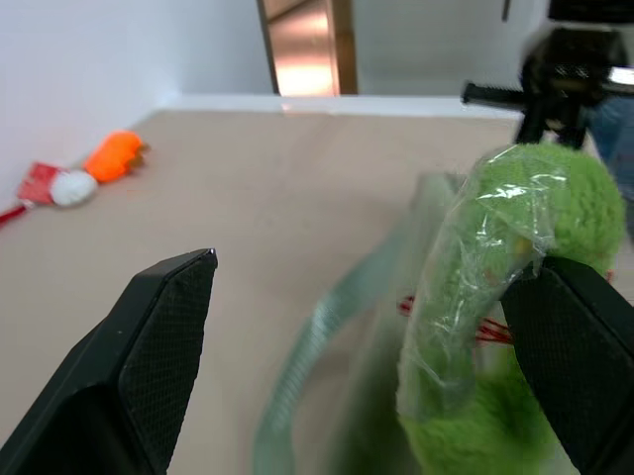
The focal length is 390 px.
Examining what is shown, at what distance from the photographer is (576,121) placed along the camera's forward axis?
22.2cm

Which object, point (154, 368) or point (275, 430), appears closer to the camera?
point (154, 368)

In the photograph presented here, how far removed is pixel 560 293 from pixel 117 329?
8.0cm

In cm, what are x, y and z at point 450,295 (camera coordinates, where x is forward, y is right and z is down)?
(8.1, 2.7, 1.2)

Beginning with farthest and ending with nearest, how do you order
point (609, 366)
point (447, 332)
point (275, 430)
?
point (275, 430)
point (447, 332)
point (609, 366)

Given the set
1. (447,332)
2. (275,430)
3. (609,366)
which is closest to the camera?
(609,366)

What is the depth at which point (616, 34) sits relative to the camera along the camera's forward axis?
217 millimetres

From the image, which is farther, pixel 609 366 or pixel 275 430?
pixel 275 430

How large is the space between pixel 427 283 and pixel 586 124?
0.675 ft

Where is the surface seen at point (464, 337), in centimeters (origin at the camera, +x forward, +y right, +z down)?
(8.3, 3.0, 2.2)

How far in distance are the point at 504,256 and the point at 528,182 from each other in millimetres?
17

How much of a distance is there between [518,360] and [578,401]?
0.053 feet

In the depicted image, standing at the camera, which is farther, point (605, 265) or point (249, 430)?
point (249, 430)

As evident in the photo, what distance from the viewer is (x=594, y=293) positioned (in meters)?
0.070

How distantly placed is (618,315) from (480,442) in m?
0.043

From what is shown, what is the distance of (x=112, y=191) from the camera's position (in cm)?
55.9

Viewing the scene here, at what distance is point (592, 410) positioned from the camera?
65 millimetres

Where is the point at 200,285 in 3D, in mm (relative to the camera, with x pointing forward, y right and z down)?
(91, -28, 12)

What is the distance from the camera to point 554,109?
223 millimetres

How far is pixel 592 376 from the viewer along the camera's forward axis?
6.5 cm

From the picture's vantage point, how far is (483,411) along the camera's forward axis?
9.0cm

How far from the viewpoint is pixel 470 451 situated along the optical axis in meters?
0.088

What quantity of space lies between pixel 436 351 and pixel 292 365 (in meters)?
0.233
